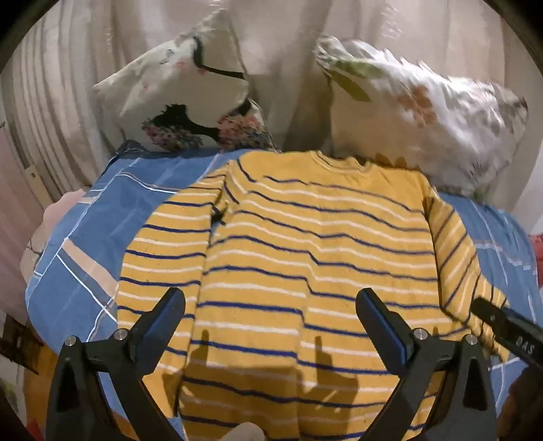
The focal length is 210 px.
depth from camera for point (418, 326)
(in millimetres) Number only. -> 177
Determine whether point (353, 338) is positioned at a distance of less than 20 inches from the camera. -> Yes
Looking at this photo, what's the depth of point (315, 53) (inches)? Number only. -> 10.1
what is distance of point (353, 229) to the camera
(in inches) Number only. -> 10.1
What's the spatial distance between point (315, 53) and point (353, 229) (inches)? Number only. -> 11.7
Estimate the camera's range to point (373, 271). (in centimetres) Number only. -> 22.7
